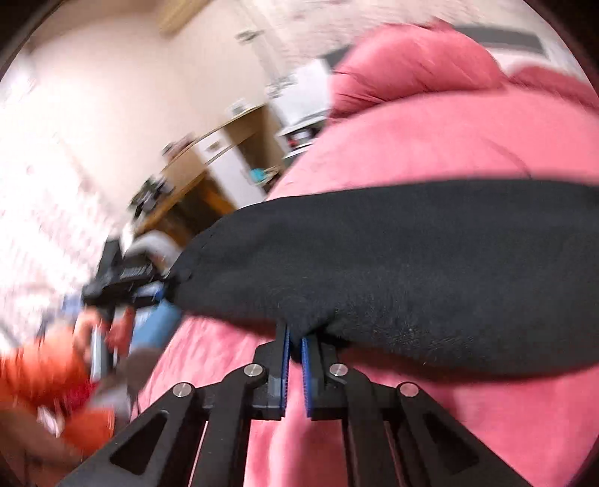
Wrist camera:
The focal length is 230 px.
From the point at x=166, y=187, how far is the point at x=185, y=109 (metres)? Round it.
1.03 m

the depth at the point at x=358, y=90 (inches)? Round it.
31 in

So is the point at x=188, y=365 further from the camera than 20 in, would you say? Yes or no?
No

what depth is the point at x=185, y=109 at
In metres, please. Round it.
1.71 m

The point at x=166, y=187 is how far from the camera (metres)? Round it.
1.38 m

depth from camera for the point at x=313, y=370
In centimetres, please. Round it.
8 cm

